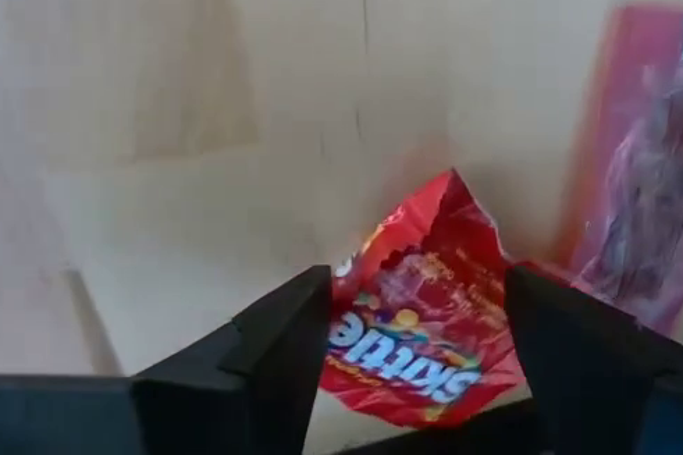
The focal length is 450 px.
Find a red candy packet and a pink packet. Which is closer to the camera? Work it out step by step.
Red candy packet: at (416, 330), depth ≈ 10.8 cm
Pink packet: at (660, 163), depth ≈ 12.9 cm
Compare the depths: 10.8 < 12.9
Closer: red candy packet
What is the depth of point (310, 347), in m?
0.085
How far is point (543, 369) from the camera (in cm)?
8.7
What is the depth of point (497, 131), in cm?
11.1
